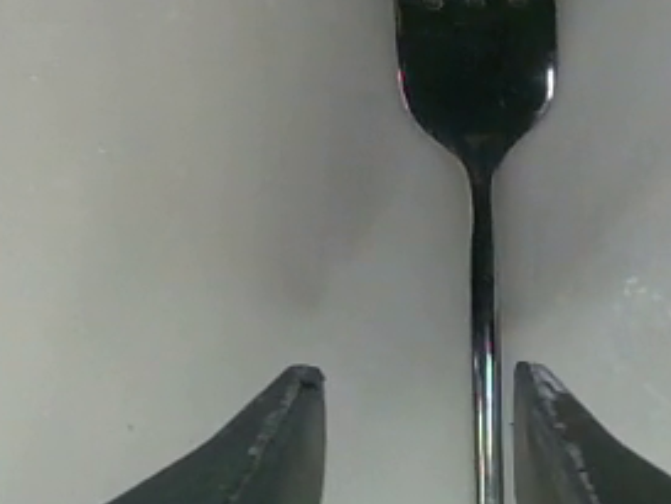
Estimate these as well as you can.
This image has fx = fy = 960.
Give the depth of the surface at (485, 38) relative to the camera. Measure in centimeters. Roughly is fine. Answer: ~14 centimeters
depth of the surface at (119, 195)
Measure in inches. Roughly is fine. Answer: ~6 inches
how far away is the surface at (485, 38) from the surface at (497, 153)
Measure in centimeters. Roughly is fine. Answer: ~2 centimeters
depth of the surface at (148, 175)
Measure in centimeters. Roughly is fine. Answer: ~16 centimeters
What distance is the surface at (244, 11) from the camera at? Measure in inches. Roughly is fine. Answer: ~6 inches
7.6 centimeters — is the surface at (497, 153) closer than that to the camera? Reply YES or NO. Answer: NO
